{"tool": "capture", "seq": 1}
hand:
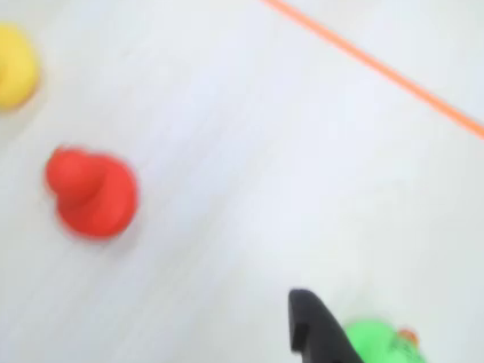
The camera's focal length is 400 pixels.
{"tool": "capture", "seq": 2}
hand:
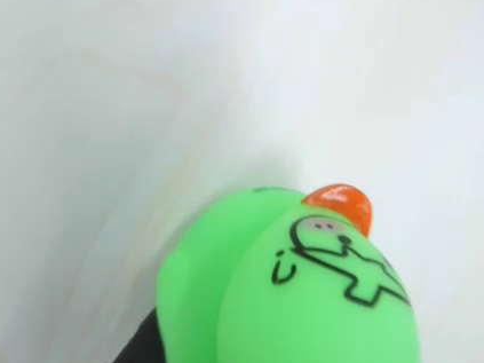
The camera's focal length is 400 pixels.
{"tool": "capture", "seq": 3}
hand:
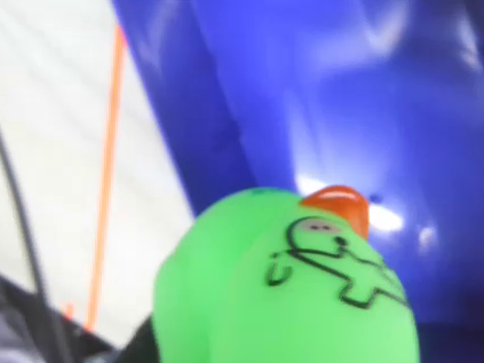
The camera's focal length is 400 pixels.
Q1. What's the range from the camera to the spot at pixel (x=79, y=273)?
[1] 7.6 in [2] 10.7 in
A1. 2

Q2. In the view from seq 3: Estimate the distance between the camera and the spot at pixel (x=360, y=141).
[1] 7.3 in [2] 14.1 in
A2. 1

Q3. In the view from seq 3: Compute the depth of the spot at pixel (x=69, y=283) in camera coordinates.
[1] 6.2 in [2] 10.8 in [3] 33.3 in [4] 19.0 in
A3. 2

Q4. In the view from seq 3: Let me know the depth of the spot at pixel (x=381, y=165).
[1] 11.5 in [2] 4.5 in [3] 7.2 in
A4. 3

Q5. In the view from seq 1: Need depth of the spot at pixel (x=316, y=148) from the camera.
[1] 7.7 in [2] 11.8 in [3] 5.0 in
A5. 2

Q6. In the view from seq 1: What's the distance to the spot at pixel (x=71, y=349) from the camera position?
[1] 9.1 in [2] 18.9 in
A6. 1

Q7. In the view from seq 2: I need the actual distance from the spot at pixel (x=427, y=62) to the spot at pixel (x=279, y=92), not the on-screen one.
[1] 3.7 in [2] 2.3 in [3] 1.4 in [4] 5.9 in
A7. 2

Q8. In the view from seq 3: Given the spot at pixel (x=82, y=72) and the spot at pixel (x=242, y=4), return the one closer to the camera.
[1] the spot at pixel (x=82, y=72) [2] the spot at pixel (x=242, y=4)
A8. 2

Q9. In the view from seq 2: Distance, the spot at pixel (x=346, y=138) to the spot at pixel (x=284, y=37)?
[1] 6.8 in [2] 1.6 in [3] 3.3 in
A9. 2

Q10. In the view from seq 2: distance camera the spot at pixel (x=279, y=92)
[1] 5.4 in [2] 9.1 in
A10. 1

